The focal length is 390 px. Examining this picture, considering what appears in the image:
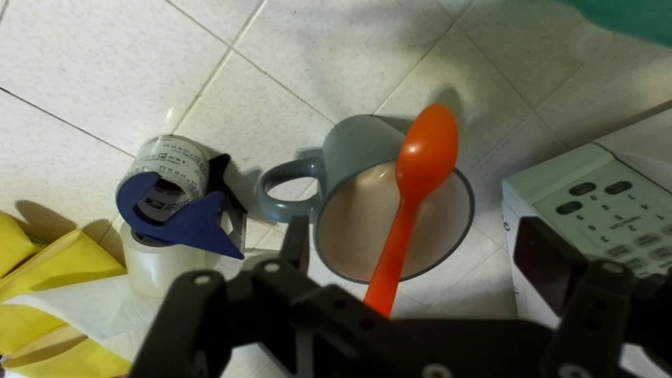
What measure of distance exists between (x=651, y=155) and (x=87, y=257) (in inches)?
16.28

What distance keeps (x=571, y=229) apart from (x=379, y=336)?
236 mm

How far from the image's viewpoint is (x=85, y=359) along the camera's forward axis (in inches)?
12.56

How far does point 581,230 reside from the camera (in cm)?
25.9

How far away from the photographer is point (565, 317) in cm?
8.7

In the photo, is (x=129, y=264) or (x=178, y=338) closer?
(x=178, y=338)

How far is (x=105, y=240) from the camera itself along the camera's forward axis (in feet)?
1.027

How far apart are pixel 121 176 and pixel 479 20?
0.280 meters

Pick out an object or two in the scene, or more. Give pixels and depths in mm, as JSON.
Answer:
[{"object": "orange spoon", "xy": [426, 152], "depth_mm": 191}, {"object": "grey mug", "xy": [354, 147], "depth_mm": 232}, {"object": "blue tape dispenser", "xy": [172, 210], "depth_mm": 268}]

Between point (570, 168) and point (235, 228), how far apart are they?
0.868 feet

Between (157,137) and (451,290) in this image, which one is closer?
(157,137)

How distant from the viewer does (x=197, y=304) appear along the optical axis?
0.097m

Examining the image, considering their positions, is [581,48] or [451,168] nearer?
[451,168]

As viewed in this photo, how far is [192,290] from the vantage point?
0.335 feet

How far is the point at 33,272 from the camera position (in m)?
0.275

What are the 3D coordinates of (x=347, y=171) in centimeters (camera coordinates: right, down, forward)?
(0.5, -1.0, 20.8)

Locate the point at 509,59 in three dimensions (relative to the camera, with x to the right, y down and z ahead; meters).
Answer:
(0.127, -0.097, 0.287)

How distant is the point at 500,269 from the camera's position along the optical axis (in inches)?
16.64
